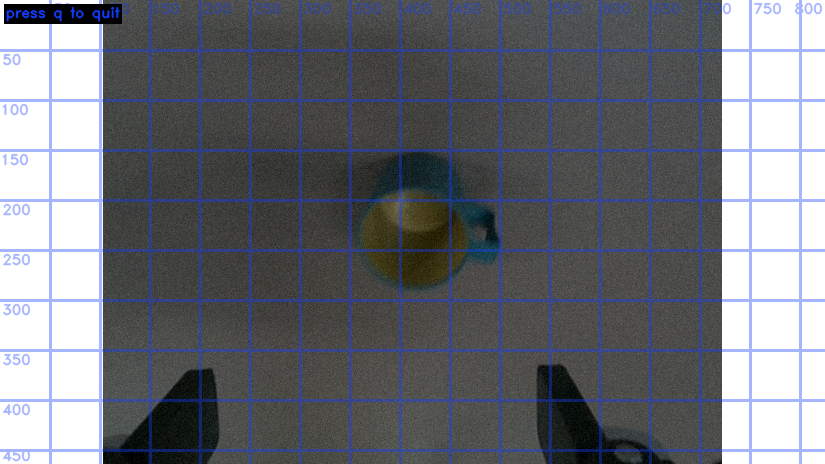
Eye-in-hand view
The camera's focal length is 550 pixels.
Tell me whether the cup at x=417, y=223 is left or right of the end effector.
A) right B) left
A) right
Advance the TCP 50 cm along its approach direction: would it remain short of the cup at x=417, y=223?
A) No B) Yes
A) No
